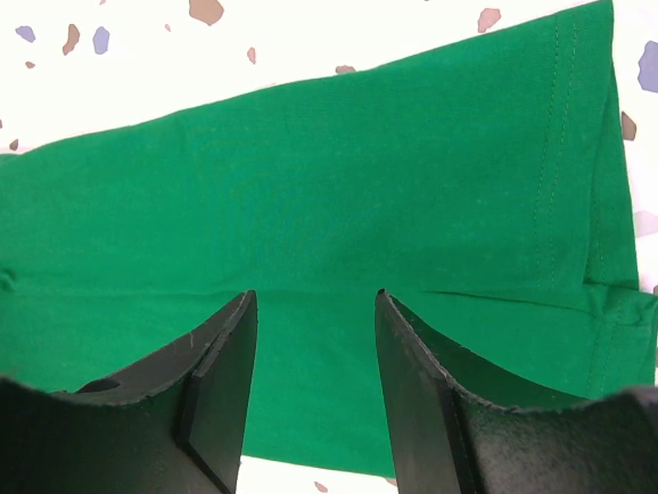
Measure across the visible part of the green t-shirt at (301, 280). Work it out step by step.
Real size: about 22.3 cm
Opposite edges: (255, 92), (348, 469)
Size in the image = sqrt((348 - 255)^2 + (469 - 92)^2) = 388 px
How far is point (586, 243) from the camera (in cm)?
19.3
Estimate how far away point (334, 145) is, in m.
0.22
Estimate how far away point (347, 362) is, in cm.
25.1
